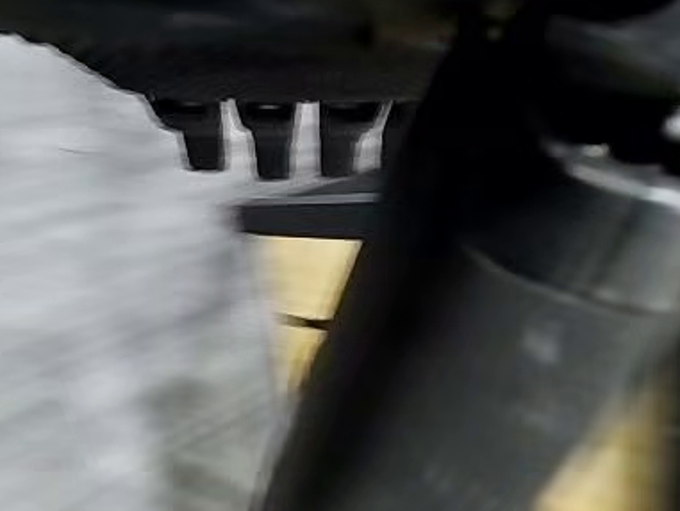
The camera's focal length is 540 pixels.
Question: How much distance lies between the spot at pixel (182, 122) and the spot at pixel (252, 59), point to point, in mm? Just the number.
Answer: 70

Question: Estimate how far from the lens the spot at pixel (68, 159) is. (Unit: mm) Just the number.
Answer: 600

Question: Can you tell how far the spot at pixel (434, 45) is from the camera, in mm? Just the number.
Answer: 64

